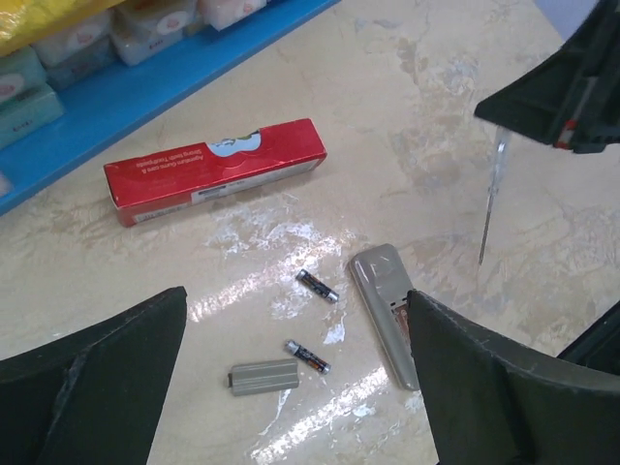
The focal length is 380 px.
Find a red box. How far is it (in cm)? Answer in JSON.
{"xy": [151, 186], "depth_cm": 29.5}
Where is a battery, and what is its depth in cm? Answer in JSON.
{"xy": [304, 276], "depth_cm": 34.5}
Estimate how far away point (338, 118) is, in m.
0.421
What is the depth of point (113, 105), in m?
0.347
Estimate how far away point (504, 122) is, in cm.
30.7
